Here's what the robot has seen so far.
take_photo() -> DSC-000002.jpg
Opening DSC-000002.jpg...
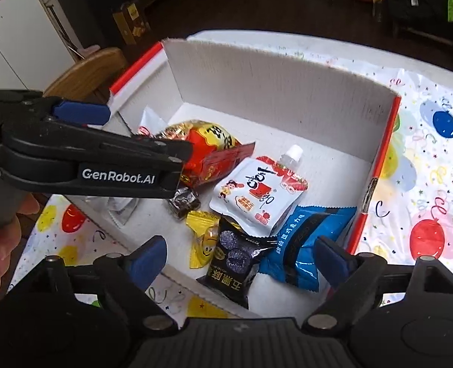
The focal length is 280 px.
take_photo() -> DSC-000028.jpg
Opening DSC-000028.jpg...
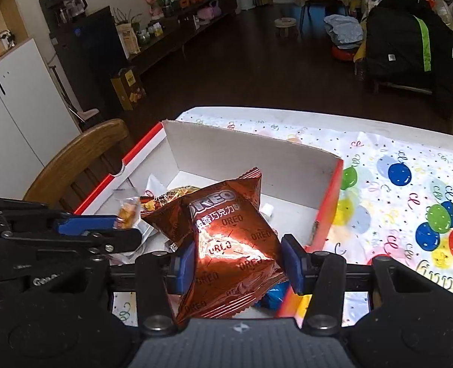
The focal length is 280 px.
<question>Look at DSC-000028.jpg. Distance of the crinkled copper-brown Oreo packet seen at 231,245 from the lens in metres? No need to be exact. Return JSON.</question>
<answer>{"estimate_m": 0.12}</answer>
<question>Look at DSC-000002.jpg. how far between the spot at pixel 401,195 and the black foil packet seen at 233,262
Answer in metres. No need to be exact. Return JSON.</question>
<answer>{"estimate_m": 0.19}</answer>
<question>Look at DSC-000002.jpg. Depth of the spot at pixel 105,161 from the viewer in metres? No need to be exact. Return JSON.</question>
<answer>{"estimate_m": 0.11}</answer>
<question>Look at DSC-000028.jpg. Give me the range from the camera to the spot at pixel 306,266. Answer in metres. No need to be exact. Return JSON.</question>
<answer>{"estimate_m": 0.10}</answer>
